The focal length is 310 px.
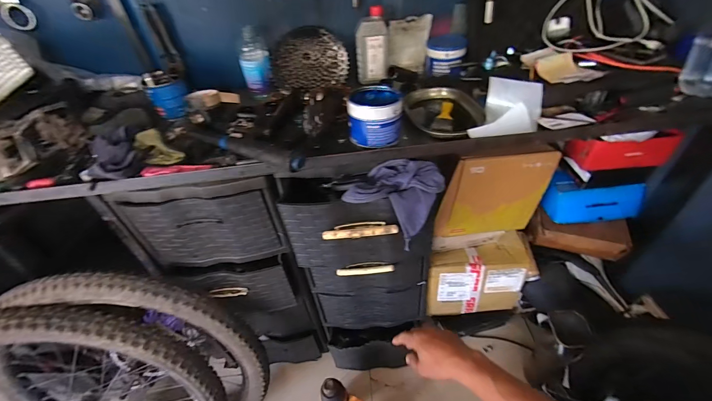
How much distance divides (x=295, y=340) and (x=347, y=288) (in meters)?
0.36

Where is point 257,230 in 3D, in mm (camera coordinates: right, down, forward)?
(-221, 67, 701)

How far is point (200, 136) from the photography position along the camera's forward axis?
0.65 meters

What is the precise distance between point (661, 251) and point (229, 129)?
46.19 inches

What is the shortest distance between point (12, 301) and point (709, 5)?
1530 mm

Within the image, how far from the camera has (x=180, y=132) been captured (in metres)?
0.65

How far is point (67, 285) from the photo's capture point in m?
0.65

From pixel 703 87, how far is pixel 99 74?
139.9cm

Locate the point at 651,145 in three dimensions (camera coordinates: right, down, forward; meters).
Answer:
(0.700, -0.131, 0.740)

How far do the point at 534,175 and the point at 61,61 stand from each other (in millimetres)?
1170

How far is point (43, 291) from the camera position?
645 mm

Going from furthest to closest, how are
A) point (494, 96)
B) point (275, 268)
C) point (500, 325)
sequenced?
point (500, 325), point (275, 268), point (494, 96)

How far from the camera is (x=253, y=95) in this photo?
0.87 meters

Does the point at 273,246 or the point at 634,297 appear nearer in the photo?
the point at 273,246

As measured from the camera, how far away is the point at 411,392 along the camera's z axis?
1.03 metres

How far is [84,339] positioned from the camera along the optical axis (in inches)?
24.91

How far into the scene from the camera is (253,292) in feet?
2.64

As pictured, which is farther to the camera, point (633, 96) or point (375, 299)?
point (375, 299)

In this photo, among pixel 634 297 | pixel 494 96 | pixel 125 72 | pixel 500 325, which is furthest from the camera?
pixel 500 325

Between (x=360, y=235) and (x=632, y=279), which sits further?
(x=632, y=279)

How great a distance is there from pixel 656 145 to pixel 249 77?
100.8 cm

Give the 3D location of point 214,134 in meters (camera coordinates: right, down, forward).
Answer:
(-0.307, -0.142, 0.674)

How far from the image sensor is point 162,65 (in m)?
0.83
